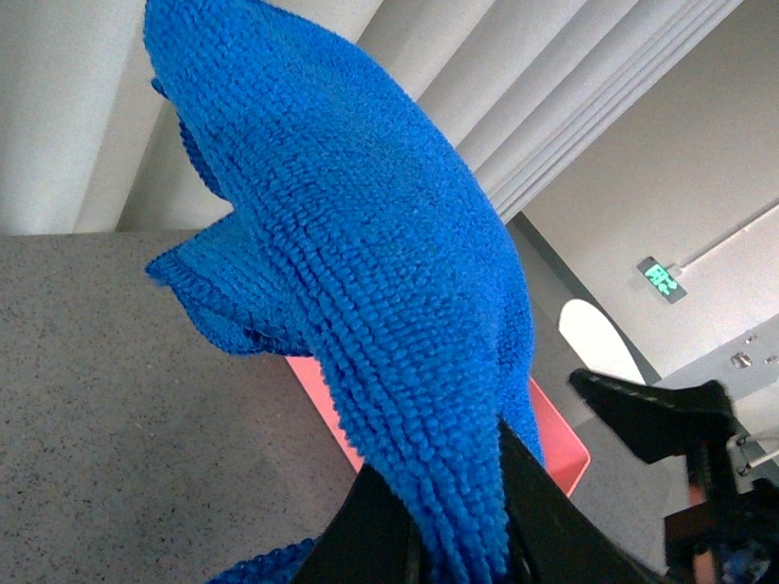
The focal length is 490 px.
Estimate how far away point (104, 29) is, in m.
0.327
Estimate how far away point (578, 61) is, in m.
0.707
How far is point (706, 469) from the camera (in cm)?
24.2
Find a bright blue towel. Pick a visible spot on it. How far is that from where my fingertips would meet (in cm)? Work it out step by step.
Where the fingertips would meet: at (431, 401), depth ≈ 10.2 cm
Bright blue towel: at (363, 256), depth ≈ 8.2 cm
Forward = object depth − fingertip depth = 8.2 − 10.2 = -2.0 cm
Right of the fingertips ≈ -1.3 cm
Down from the fingertips ≈ -2.9 cm
Straight-line distance = √(forward² + right² + down²) = √((-2.0)² + (-1.3)² + (-2.9)²) = 3.8 cm
